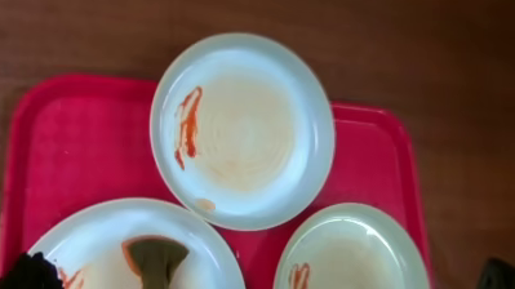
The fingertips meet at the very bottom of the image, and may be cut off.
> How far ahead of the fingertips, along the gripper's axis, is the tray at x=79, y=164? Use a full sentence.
The approach-axis offset between the TCP and the tray is 9.0 in.
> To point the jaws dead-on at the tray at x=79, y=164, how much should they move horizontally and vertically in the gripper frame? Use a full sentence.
The alignment correction needed for the tray at x=79, y=164 in gripper coordinates is 6.2 in left and 4.1 in down.
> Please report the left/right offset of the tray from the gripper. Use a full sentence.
The TCP must translate sideways to align with the tray, by 6.2 in left.
